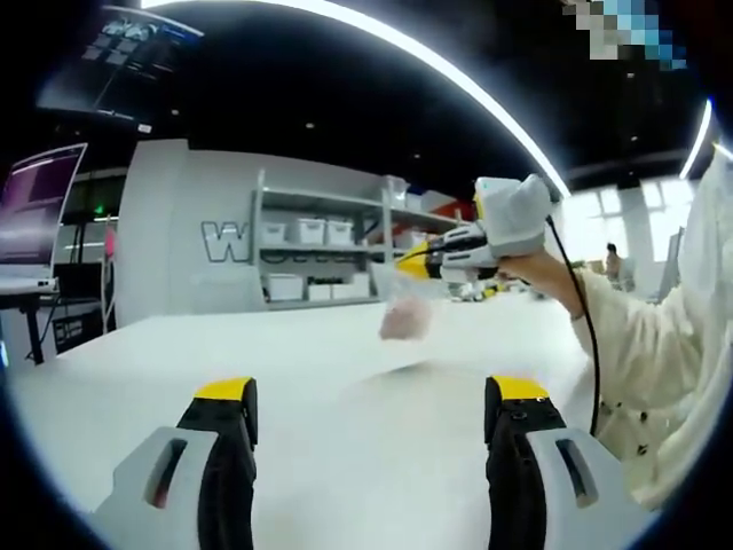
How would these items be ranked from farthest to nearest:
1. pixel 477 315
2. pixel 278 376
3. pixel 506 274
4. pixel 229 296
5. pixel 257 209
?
pixel 257 209 → pixel 229 296 → pixel 477 315 → pixel 278 376 → pixel 506 274

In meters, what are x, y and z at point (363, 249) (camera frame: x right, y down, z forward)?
(-0.081, -0.296, 2.827)

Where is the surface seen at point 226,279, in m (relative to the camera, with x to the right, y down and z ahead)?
(-0.872, 0.026, 1.290)

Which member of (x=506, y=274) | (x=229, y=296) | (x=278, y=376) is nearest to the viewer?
(x=506, y=274)

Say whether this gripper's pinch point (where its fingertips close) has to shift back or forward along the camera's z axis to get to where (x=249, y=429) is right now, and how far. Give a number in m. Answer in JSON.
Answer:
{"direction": "back", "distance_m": 0.045}

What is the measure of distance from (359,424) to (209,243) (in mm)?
2864

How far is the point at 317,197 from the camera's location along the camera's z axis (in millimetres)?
2564

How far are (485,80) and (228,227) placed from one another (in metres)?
3.42

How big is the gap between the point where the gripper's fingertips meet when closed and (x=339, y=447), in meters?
0.09

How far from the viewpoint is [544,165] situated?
284.1 cm

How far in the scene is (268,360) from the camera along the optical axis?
370 millimetres

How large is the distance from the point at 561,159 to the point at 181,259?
19.888 ft

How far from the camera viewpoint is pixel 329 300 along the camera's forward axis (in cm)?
266.5

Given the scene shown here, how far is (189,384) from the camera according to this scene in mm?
228

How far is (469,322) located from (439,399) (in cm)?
47.1

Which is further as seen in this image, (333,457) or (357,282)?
(357,282)

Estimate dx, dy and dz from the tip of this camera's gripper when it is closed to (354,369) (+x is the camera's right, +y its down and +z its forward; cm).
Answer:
(-2.1, 8.8, 21.4)

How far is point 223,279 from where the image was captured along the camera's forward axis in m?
1.28

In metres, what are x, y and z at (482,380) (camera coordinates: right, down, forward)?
(0.137, 0.130, 0.256)

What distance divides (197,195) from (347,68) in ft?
7.14

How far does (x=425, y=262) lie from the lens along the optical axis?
0.28 m

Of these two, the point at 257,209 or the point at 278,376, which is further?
the point at 257,209

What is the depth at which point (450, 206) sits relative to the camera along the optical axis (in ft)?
15.30

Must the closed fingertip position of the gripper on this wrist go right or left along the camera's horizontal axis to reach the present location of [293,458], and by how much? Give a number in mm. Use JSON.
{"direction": "left", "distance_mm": 53}

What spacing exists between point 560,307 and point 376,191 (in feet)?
10.68

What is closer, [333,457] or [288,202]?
[333,457]

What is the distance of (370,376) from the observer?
0.31 m
